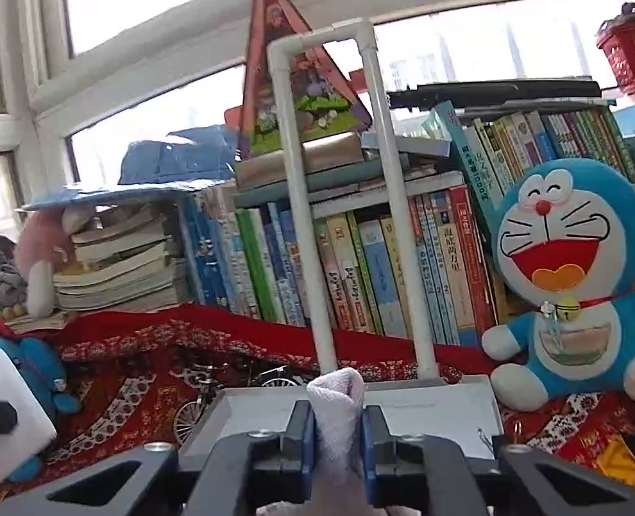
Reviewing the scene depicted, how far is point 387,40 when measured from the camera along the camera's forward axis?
27.41 inches

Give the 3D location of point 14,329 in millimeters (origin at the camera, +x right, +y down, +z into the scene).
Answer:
(-431, 91, 575)

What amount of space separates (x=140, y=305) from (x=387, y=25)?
21.68 inches

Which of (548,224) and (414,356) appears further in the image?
(414,356)

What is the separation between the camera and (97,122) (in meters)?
0.831

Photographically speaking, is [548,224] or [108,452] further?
[108,452]

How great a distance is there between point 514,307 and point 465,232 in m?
0.103

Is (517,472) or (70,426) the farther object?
(70,426)

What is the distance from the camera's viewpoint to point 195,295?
1.927ft

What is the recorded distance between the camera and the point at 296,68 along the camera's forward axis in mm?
604

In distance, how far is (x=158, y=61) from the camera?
29.69 inches

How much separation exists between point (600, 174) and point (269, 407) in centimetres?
41.1

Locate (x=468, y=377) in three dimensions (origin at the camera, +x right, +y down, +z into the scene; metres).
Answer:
(0.157, 0.122, 0.469)

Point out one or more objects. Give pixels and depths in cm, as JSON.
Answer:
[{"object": "pale pink cloth", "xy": [337, 409], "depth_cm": 11.3}, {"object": "Doraemon plush", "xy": [567, 287], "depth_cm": 40.1}]

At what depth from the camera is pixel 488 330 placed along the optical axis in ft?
1.607

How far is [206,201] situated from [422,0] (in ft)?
1.442

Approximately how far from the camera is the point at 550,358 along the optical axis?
1.390ft

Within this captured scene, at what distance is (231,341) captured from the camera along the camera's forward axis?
570 mm
